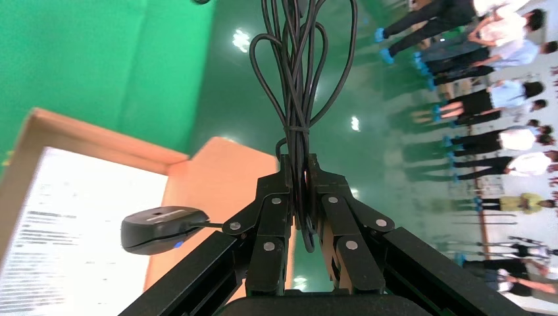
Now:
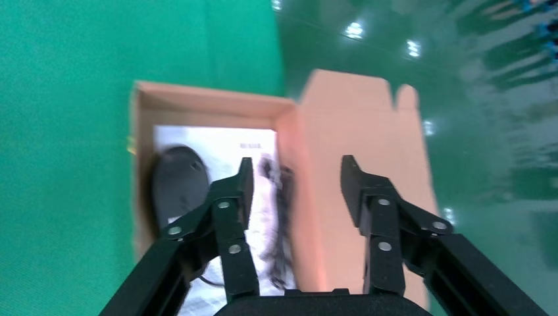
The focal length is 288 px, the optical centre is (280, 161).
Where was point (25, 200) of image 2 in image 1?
out of view
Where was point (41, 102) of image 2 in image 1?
out of view
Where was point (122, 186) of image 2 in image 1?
out of view
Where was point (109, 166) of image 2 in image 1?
out of view
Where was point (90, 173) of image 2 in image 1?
out of view
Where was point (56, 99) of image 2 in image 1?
out of view
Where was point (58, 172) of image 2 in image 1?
out of view
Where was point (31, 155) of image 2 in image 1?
out of view
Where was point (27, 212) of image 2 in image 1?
out of view
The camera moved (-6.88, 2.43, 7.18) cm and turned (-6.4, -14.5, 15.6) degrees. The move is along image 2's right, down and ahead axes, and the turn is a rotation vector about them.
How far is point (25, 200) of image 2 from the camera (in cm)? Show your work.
In image 1: out of view, so can't triangulate
Depth by eye: about 22.2 cm
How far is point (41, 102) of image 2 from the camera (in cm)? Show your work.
In image 1: out of view, so can't triangulate
Depth by eye: about 24.3 cm
